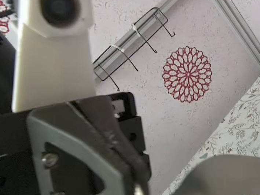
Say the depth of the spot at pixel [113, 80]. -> roughly 74.3cm
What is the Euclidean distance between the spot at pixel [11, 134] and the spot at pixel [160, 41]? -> roughly 63.3cm
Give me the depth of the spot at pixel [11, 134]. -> roughly 16.1cm
